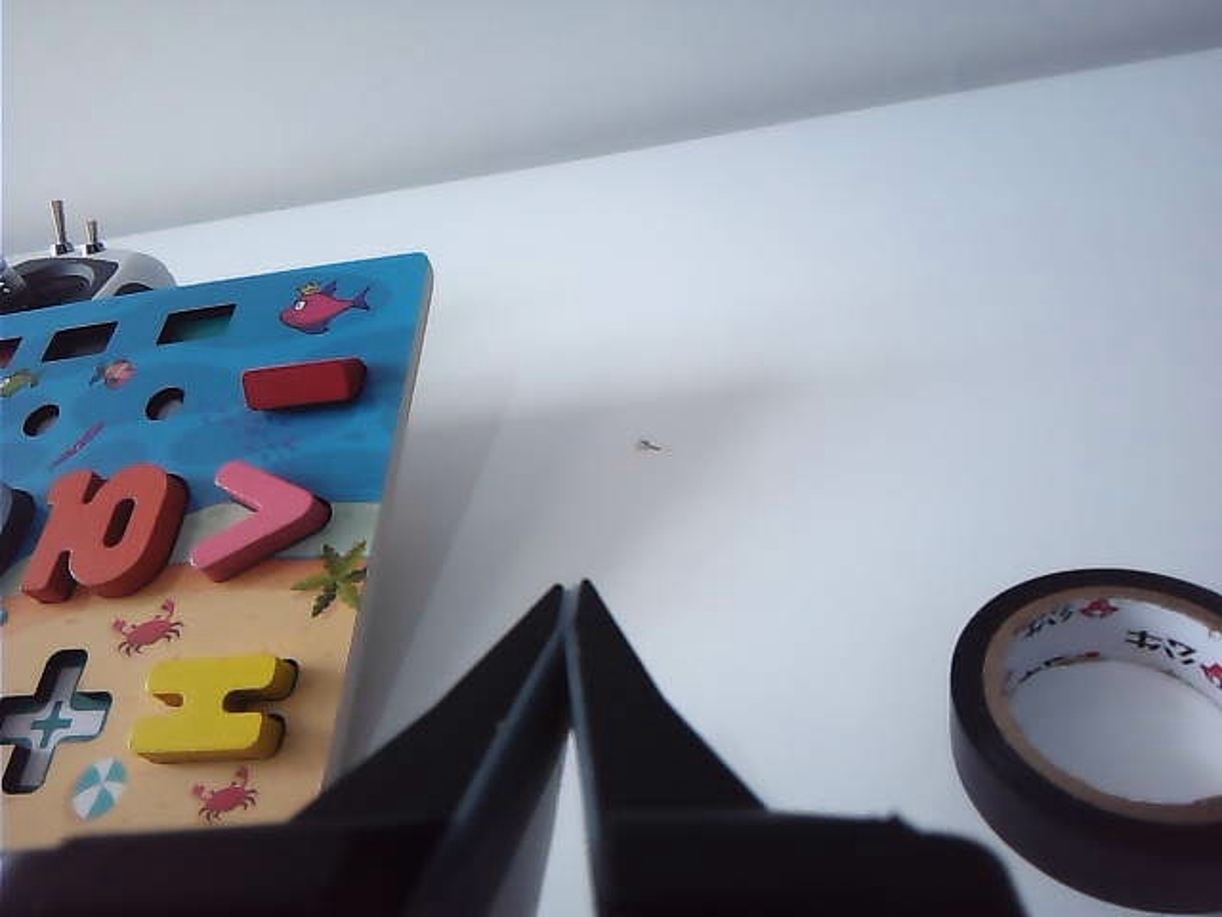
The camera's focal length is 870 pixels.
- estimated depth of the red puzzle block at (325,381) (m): 0.247
